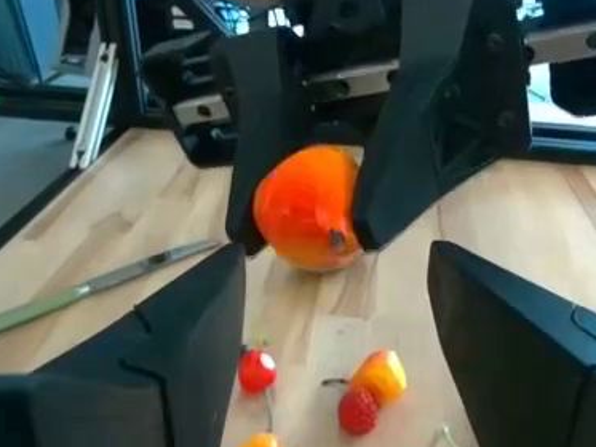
Along the camera's viewing axis, the fruit at (x=305, y=206) is 4.5 inches out.
The span of the fruit at (x=305, y=206) from edge to edge is 0.9 inches.
